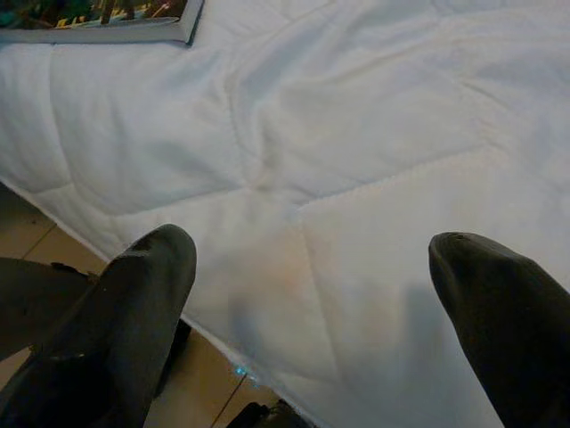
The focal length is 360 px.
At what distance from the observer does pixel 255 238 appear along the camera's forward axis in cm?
16.6

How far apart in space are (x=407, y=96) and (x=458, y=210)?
5.6cm

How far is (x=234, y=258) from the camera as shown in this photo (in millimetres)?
169

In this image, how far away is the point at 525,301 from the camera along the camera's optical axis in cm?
6.6

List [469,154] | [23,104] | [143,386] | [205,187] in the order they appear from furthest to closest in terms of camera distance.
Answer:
1. [23,104]
2. [205,187]
3. [469,154]
4. [143,386]

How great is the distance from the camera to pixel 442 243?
0.096 meters

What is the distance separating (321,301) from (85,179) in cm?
14.7

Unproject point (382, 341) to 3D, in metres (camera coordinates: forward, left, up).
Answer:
(0.145, -0.039, -0.051)

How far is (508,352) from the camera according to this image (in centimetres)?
7.1

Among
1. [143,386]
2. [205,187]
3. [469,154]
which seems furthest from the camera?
[205,187]

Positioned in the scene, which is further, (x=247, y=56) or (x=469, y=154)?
(x=247, y=56)

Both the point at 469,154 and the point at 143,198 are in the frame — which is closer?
the point at 469,154

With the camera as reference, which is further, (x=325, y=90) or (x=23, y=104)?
(x=23, y=104)

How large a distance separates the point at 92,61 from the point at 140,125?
0.053 m

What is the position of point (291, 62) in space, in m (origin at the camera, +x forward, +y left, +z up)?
(0.178, -0.004, 0.073)

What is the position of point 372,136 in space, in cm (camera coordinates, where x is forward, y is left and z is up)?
(16.0, -3.9, 3.3)

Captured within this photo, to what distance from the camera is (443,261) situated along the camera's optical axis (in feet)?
0.311

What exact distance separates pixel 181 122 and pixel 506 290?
0.158 m

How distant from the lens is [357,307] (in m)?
0.148

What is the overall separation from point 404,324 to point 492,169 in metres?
0.071

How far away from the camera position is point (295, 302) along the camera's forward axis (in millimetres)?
159

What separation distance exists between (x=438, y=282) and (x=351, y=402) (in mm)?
89

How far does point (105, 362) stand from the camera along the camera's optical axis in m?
0.057
